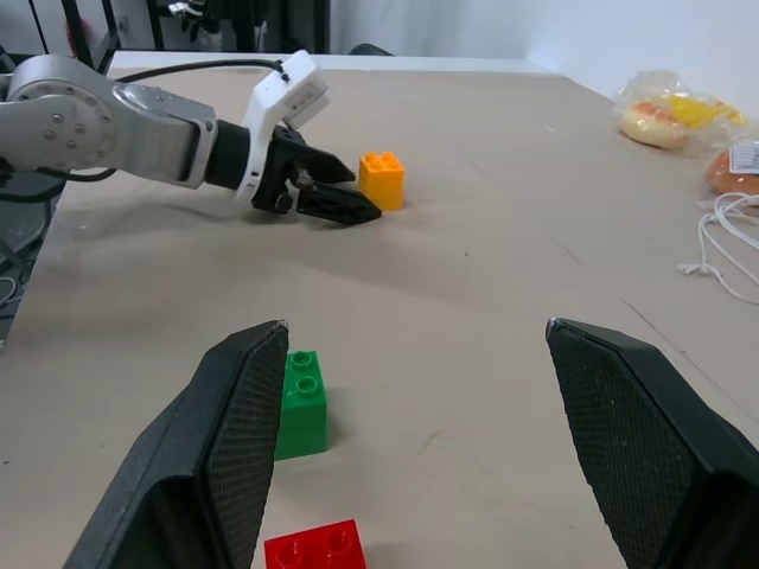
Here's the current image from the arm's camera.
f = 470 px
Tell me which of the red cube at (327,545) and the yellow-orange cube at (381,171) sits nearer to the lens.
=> Going with the red cube.
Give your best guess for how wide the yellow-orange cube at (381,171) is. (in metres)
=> 0.038 m
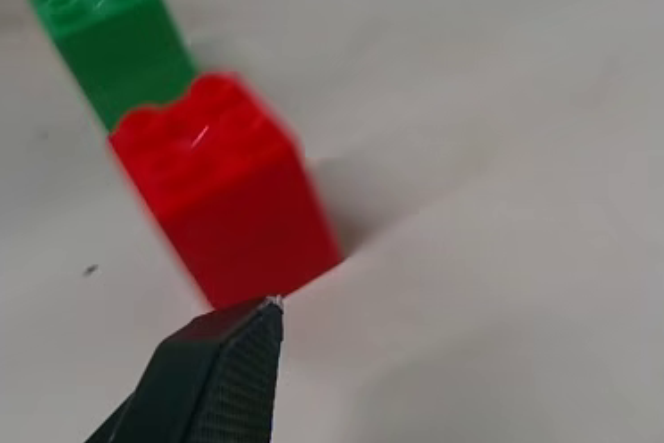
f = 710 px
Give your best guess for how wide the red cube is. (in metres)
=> 0.029 m
